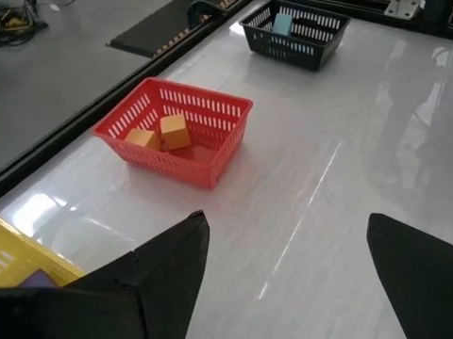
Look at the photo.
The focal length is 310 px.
The yellow basket at (2, 255) lies roughly 30.7cm from the fingertips.
The orange block at (175, 131) lies roughly 29.4cm from the fingertips.
The red basket at (214, 111) lies roughly 29.6cm from the fingertips.
